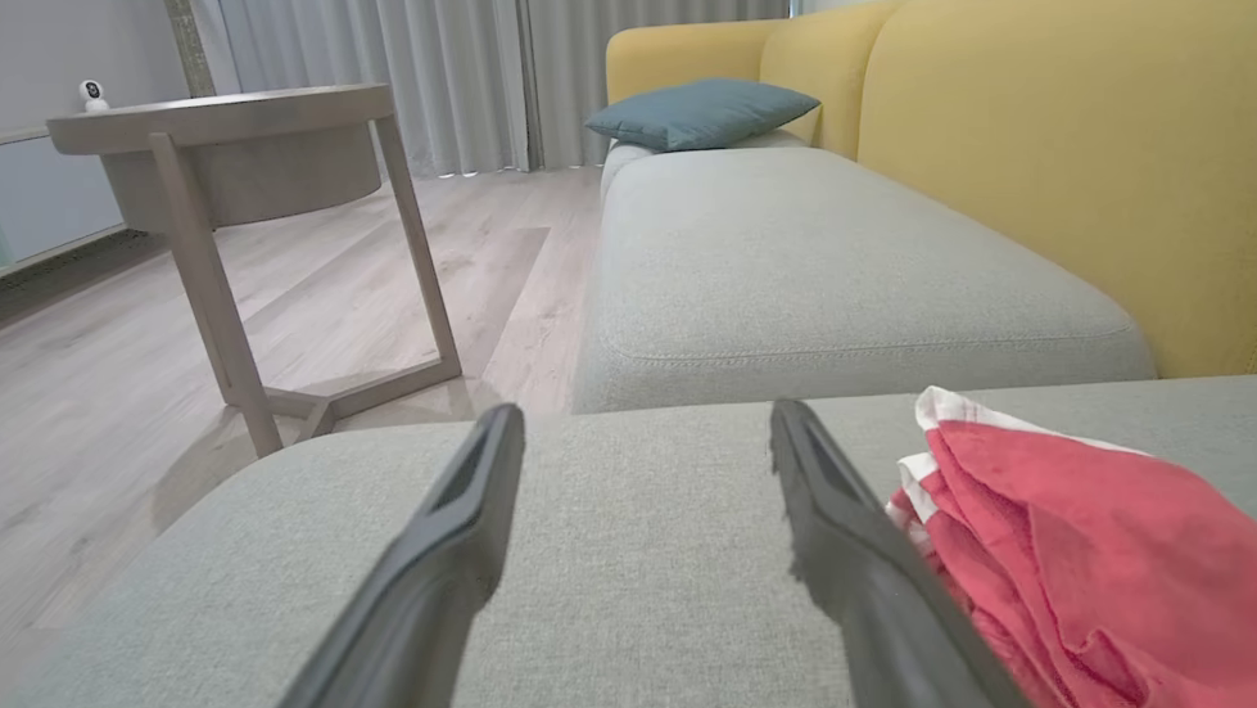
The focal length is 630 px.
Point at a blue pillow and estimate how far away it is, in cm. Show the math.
Location: (702, 111)
Edges: (587, 122), (819, 107)
Apparent size = √((819 - 587)² + (122 - 107)²) = 232 px
Real size ≈ 65.0 cm
Distance from the camera = focal length × real size / apparent size = 630 × 65.0 / 232 = 176.5 cm
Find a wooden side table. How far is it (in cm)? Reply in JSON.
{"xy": [231, 134], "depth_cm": 76.3}
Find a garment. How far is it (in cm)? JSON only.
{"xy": [1118, 595], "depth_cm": 19.0}
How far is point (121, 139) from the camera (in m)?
0.737
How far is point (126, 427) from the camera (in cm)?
118.6
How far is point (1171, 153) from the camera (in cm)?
60.1
